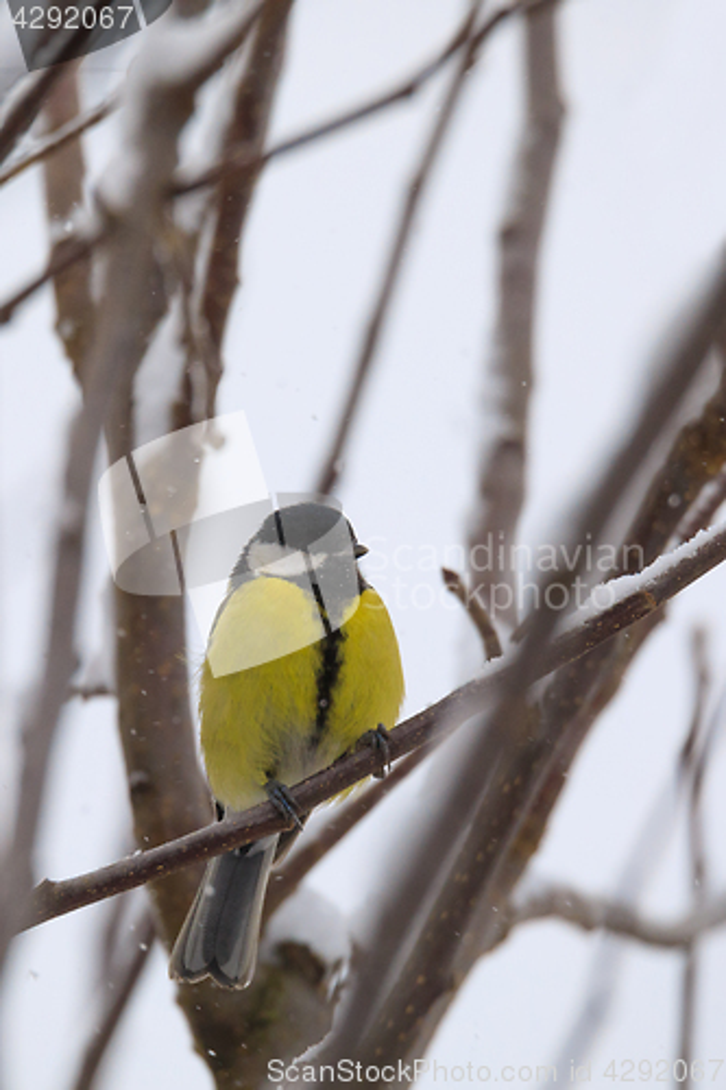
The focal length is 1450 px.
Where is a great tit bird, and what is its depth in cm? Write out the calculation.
Position in the image: (280, 707)
Edges: (214, 977), (332, 511)
Apparent size = √((332 - 214)² + (977 - 511)²) = 481 px
Physical size ≈ 13.0 cm
Depth = focal length · physical size / apparent size = 1450 · 13.0 / 481 = 39.2 cm
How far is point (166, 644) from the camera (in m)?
0.375
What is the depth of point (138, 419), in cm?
35.7
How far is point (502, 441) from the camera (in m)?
0.388
